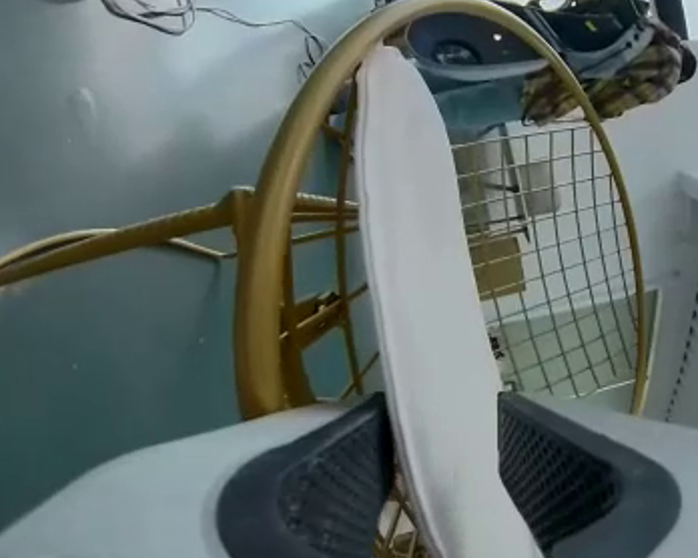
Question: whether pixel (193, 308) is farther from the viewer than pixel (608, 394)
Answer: no

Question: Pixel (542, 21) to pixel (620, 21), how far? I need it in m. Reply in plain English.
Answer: It's about 0.276 metres.

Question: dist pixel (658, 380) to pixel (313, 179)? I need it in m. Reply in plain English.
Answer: 4.341 metres or so.

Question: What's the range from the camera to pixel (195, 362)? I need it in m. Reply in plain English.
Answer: Approximately 0.515 metres.

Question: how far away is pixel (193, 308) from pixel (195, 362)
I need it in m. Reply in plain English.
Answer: Close to 0.090 metres.

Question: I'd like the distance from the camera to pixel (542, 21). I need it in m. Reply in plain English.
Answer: Close to 0.578 metres.

